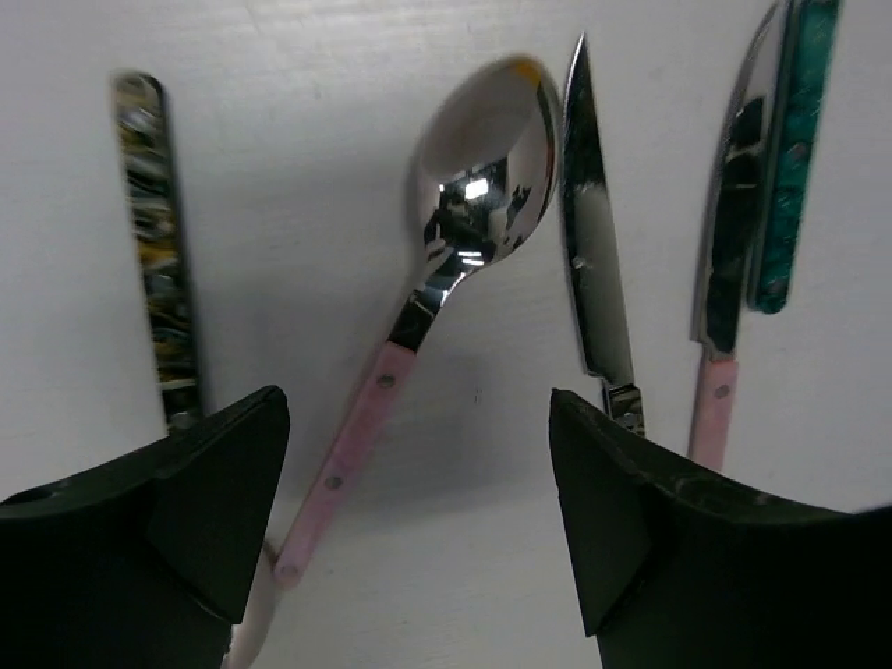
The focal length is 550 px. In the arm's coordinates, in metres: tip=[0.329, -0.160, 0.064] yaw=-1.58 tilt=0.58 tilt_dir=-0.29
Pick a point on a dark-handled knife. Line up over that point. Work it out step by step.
Dark-handled knife: pixel (590, 236)
Where the gripper would land: (400, 353)
Error right in the image ≈ 0.066 m
Error up in the image ≈ 0.037 m
Image right, in the arm's axes = (cos(yaw), sin(yaw)) = (cos(-1.58), sin(-1.58)) = (-0.009, -1.000)
Image up, in the arm's axes = (-sin(yaw), cos(yaw)) = (1.000, -0.009)
Move = error right · image right + error up · image up = 0.066 · (-0.009, -1.000) + 0.037 · (1.000, -0.009) = (0.036, -0.066) m
New position = tip + move = (0.329, -0.160) + (0.036, -0.066) = (0.365, -0.226) m
Length of the move = √(0.036² + (-0.066)²) = 0.075 m
Lined up to begin with (within 0.02 m)? 0.075 ≥ 0.02, so no
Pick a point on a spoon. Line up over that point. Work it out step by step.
Spoon: pixel (488, 159)
Where the gripper would land: (400, 353)
Error right in the image ≈ 0.026 m
Error up in the image ≈ 0.062 m
Image right, in the arm's axes = (cos(yaw), sin(yaw)) = (cos(-1.58), sin(-1.58)) = (-0.009, -1.000)
Image up, in the arm's axes = (-sin(yaw), cos(yaw)) = (1.000, -0.009)
Move = error right · image right + error up · image up = 0.026 · (-0.009, -1.000) + 0.062 · (1.000, -0.009) = (0.062, -0.027) m
New position = tip + move = (0.329, -0.160) + (0.062, -0.027) = (0.391, -0.187) m
Length of the move = √(0.062² + (-0.027)²) = 0.068 m
Lined up to begin with (within 0.02 m)? 0.068 ≥ 0.02, so no
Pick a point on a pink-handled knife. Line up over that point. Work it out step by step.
Pink-handled knife: pixel (735, 202)
Where the gripper would land: (400, 353)
Error right in the image ≈ 0.117 m
Error up in the image ≈ 0.047 m
Image right, in the arm's axes = (cos(yaw), sin(yaw)) = (cos(-1.58), sin(-1.58)) = (-0.009, -1.000)
Image up, in the arm's axes = (-sin(yaw), cos(yaw)) = (1.000, -0.009)
Move = error right · image right + error up · image up = 0.117 · (-0.009, -1.000) + 0.047 · (1.000, -0.009) = (0.046, -0.117) m
New position = tip + move = (0.329, -0.160) + (0.046, -0.117) = (0.375, -0.277) m
Length of the move = √(0.046² + (-0.117)²) = 0.126 m
Lined up to begin with (within 0.02 m)? 0.126 ≥ 0.02, so no
